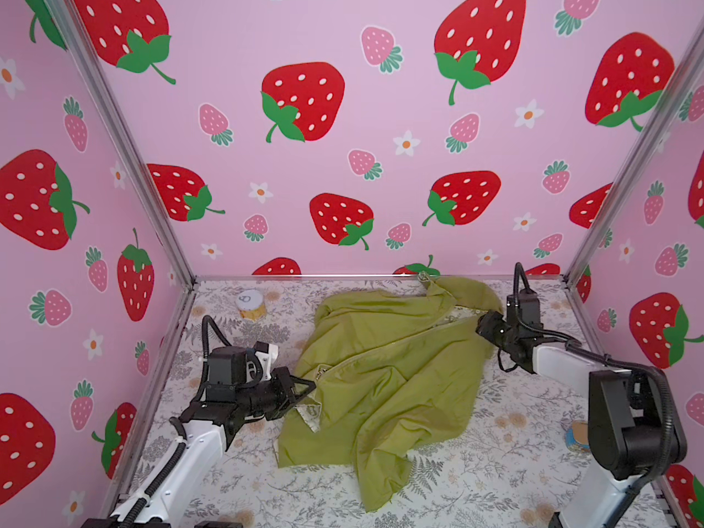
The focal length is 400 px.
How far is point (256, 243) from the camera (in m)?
1.18
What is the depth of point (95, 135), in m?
0.85
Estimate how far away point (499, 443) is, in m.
0.91
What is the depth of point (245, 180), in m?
1.03
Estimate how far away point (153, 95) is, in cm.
86.1
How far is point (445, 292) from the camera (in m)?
1.11
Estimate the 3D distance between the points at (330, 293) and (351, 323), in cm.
20.5
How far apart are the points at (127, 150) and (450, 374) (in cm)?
91.9
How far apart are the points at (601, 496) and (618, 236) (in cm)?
76.7
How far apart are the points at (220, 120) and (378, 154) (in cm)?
36.9
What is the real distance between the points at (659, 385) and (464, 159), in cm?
69.8
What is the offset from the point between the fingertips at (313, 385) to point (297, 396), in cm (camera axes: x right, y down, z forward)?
-2.4, 1.2, -5.9
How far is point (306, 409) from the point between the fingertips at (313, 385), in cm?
11.5
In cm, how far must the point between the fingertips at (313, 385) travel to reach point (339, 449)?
16.7
